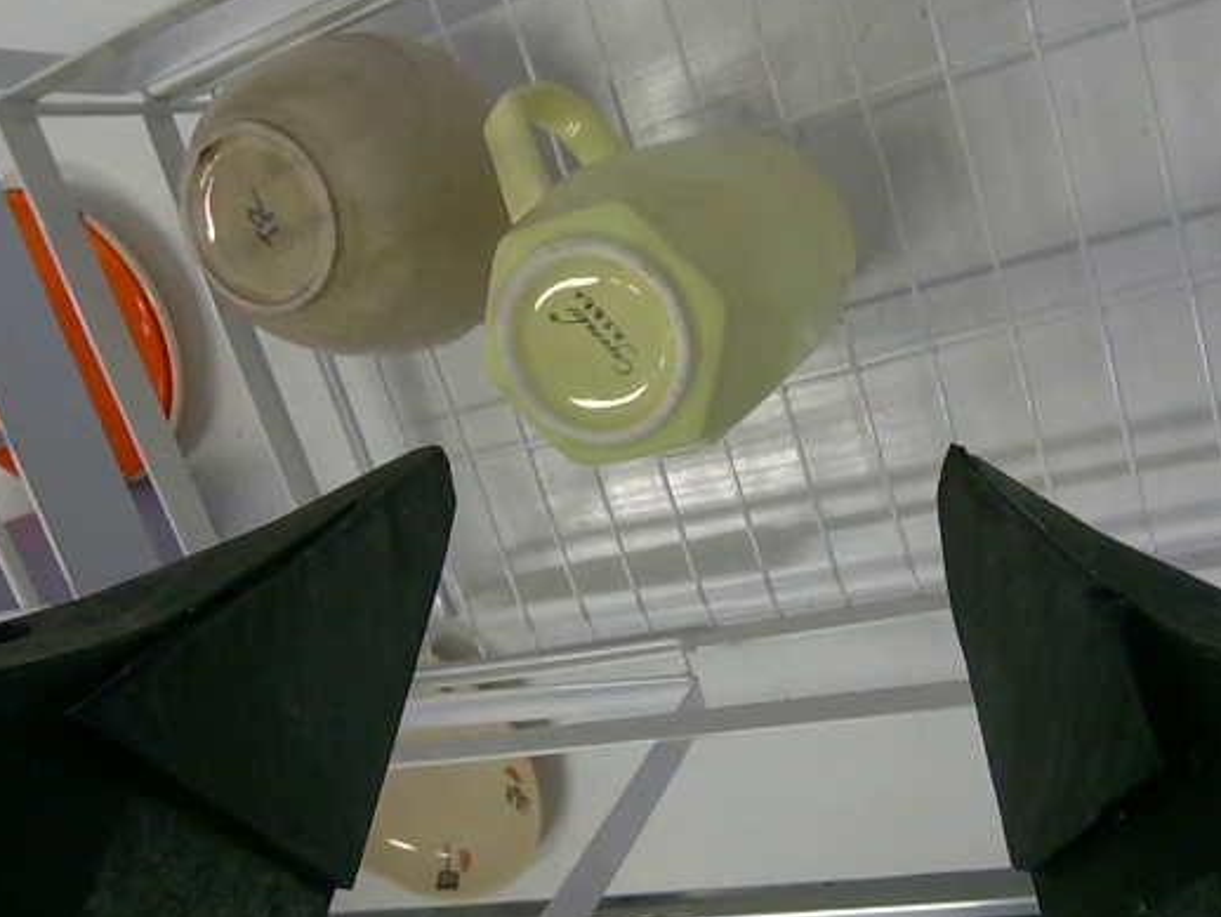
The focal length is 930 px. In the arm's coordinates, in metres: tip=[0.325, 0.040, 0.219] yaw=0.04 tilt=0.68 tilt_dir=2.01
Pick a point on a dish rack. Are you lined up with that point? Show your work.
Dish rack: at (1111, 57)
Spot straight below the gripper: (885, 268)
Offset right in the image ≈ 0.071 m
Offset up in the image ≈ 0.073 m
Image right, in the arm's axes = (cos(yaw), sin(yaw)) = (cos(0.04), sin(0.04)) = (0.999, 0.040)
Image up, in the arm's axes = (-sin(yaw), cos(yaw)) = (-0.040, 0.999)
Move = offset right × image right + offset up × image up = 0.071 × (0.999, 0.040) + 0.073 × (-0.040, 0.999) = (0.068, 0.076) m
New position = tip + move = (0.325, 0.040) + (0.068, 0.076) = (0.393, 0.116) m
Length of the move = √(0.068² + 0.076²) = 0.102 m
Lined up (within 0.02 m)? 0.102 ≥ 0.02, so no
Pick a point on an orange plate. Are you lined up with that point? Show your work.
Orange plate: at (147, 321)
Spot straight below the gripper: (885, 268)
Offset right in the image ≈ -0.337 m
Offset up in the image ≈ -0.037 m
Image right, in the arm's axes = (cos(yaw), sin(yaw)) = (cos(0.04), sin(0.04)) = (0.999, 0.040)
Image up, in the arm's axes = (-sin(yaw), cos(yaw)) = (-0.040, 0.999)
Move = offset right × image right + offset up × image up = -0.337 × (0.999, 0.040) + (-0.037) × (-0.040, 0.999) = (-0.335, -0.050) m
New position = tip + move = (0.325, 0.040) + (-0.335, -0.050) = (-0.010, -0.010) m
Length of the move = √((-0.335)² + (-0.050)²) = 0.339 m
Lined up (within 0.02 m)? 0.339 ≥ 0.02, so no
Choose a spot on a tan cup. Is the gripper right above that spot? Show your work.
Tan cup: at (340, 192)
Spot straight below the gripper: (885, 268)
Offset right in the image ≈ -0.147 m
Offset up in the image ≈ 0.034 m
Image right, in the arm's axes = (cos(yaw), sin(yaw)) = (cos(0.04), sin(0.04)) = (0.999, 0.040)
Image up, in the arm's axes = (-sin(yaw), cos(yaw)) = (-0.040, 0.999)
Move = offset right × image right + offset up × image up = -0.147 × (0.999, 0.040) + 0.034 × (-0.040, 0.999) = (-0.148, 0.028) m
New position = tip + move = (0.325, 0.040) + (-0.148, 0.028) = (0.177, 0.068) m
Length of the move = √((-0.148)² + 0.028²) = 0.151 m
Lined up (within 0.02 m)? 0.151 ≥ 0.02, so no
